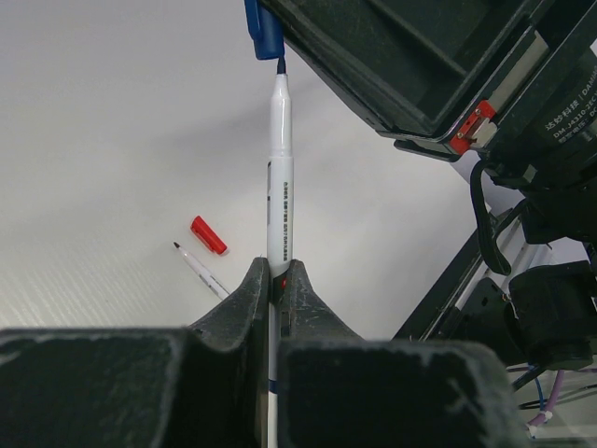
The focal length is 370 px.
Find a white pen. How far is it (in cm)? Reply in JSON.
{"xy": [281, 167], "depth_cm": 13.4}
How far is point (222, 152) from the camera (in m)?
0.411
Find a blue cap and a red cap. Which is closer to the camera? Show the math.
Blue cap: at (264, 25), depth ≈ 12.8 cm
Red cap: at (200, 228), depth ≈ 34.3 cm
Depths: 12.8 < 34.3
Answer: blue cap
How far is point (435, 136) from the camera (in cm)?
13.1
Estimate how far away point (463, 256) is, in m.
0.503
